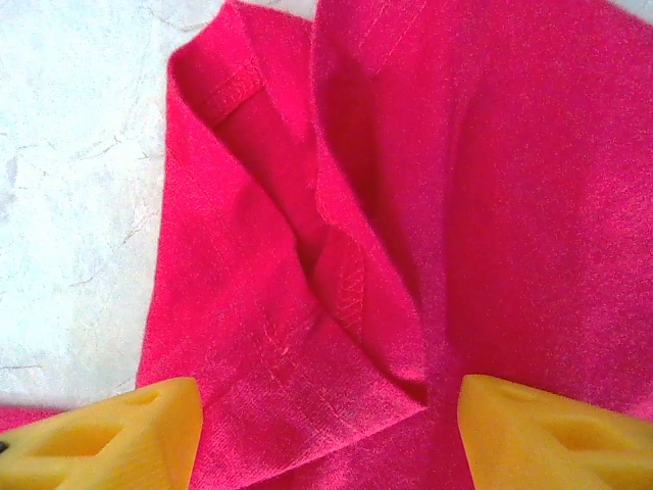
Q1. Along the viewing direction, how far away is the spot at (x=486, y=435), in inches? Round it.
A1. Approximately 3 inches.

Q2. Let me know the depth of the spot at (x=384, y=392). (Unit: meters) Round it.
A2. That's 0.09 meters.

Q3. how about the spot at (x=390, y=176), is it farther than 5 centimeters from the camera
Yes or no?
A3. yes

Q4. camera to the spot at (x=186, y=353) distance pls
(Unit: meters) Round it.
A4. Close to 0.11 meters.

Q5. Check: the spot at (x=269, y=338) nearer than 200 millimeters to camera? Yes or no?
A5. yes

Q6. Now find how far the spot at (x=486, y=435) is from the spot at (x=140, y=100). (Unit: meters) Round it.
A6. My estimate is 0.13 meters.

